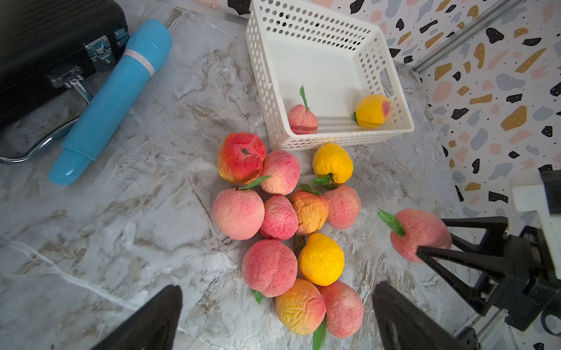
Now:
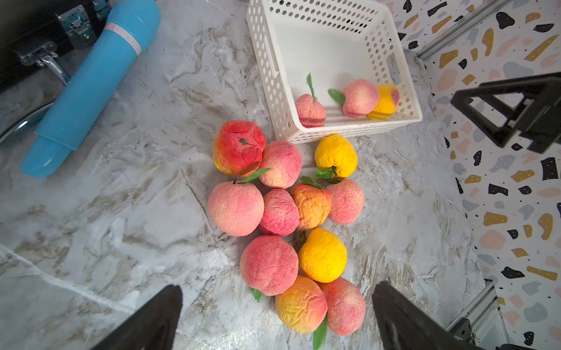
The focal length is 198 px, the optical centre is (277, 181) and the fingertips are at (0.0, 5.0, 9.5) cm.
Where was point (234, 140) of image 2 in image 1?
[237, 150]
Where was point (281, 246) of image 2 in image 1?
[280, 248]
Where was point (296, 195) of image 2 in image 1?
[295, 202]
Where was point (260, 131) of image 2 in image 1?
[260, 142]
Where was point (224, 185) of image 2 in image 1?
[228, 191]
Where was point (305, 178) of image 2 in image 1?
[304, 185]
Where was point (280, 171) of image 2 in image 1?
[279, 178]
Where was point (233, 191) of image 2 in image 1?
[235, 196]
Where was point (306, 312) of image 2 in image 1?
[305, 312]
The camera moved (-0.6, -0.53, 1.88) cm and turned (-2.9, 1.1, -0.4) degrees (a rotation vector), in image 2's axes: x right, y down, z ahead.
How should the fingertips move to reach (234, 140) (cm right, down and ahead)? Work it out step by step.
Match in image 1: (237, 150)
Lens distortion: small
With the camera's turn undone = (237, 150) rotated by (2.9, -1.1, 0.4) degrees = (233, 139)
Shift in x = 233 - 234 = -1 px, too small to triangulate
Depth by eye ≈ 24.5 cm
Right of the camera ≈ -5.3 cm
Down from the camera ≈ -4.8 cm
Offset = (right, down, depth) - fingertips = (-5.3, -4.8, 24.5) - (0.0, 5.0, 9.5) = (-5.3, -9.8, 15.0) cm
If I closed now, would that point be between the fingertips? no
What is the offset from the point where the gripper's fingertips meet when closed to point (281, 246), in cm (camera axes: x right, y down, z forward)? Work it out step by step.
Match in image 1: (280, 248)
Lens distortion: small
With the camera's turn undone = (280, 248) rotated by (2.9, -1.1, 0.4) degrees = (276, 237)
Shift in y = 237 - 246 = -9 px, too small to triangulate
Depth by eye ≈ 25.0 cm
Right of the camera ≈ 0.5 cm
Down from the camera ≈ 7.6 cm
Offset = (right, down, depth) - fingertips = (0.5, 7.6, 25.0) - (0.0, 5.0, 9.5) = (0.5, 2.6, 15.5) cm
If I closed now, would that point be between the fingertips? no
